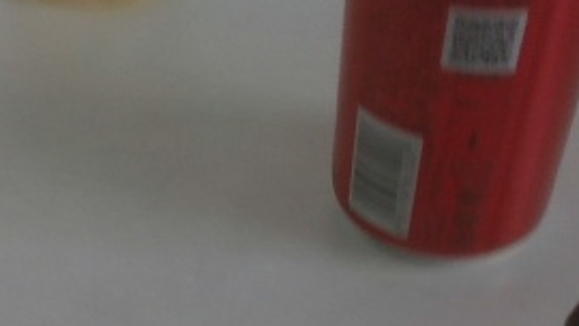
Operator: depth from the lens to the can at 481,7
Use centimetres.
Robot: I'd say 19.2 cm.
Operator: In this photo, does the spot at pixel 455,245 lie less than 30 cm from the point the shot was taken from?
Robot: yes
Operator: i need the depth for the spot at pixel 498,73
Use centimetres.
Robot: That's 20.3 cm.
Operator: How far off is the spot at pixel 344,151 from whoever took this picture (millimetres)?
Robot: The depth is 238 mm.
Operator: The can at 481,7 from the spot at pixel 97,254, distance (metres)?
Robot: Roughly 0.117 m in a straight line.
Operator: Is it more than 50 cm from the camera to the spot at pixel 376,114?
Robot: no
